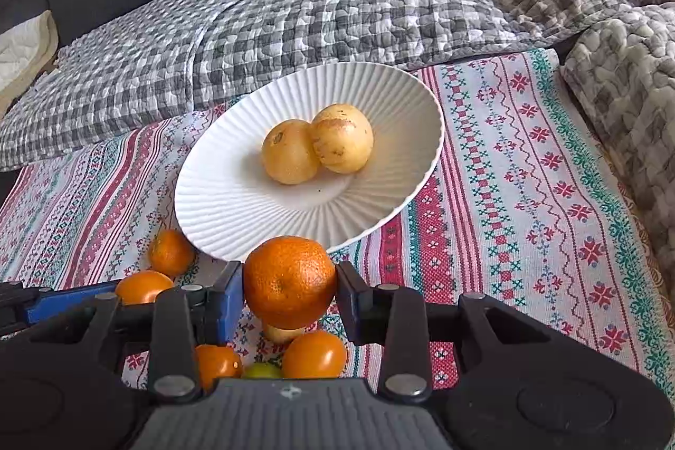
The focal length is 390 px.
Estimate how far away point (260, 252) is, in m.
0.137
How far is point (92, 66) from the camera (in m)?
0.595
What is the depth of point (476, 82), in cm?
29.7
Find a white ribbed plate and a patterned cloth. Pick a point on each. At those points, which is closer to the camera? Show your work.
White ribbed plate: pixel (229, 208), depth ~ 30.2 cm
Patterned cloth: pixel (522, 212), depth ~ 21.5 cm
Comparison: 21.5 < 30.2
Answer: patterned cloth
